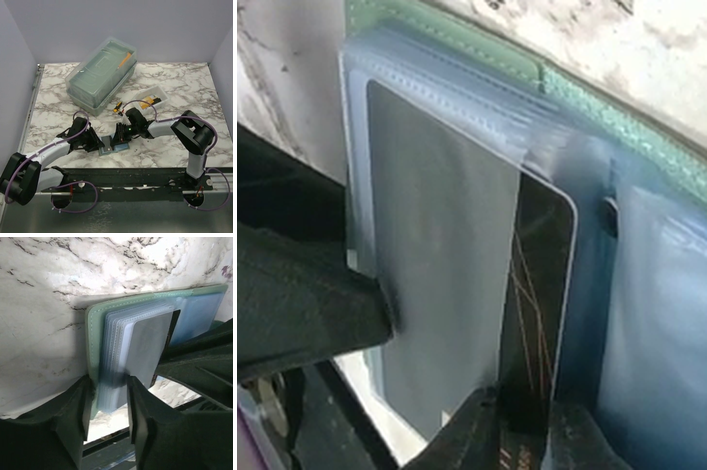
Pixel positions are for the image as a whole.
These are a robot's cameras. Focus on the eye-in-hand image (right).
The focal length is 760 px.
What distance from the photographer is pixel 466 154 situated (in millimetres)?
128

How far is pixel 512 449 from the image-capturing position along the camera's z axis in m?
0.15

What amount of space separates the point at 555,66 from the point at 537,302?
1.54 inches

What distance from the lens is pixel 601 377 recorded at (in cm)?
12.7

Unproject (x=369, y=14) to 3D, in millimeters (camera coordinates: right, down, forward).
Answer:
(-22, -49, 178)

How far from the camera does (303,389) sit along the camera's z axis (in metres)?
0.34

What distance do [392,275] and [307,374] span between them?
185mm

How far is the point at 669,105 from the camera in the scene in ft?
0.35

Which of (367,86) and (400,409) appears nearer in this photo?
(367,86)

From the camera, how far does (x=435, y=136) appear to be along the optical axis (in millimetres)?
134

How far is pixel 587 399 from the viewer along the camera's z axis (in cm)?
13.3

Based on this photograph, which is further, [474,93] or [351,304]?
[351,304]

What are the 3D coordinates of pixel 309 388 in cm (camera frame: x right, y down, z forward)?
(-7.0, 6.7, 33.7)

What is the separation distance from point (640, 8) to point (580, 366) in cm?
5.8

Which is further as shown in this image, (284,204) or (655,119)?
(284,204)

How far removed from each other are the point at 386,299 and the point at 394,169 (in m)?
0.04

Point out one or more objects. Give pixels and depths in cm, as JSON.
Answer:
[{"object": "black card", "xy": [536, 304], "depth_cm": 12.6}]

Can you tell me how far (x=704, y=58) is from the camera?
10.1 centimetres
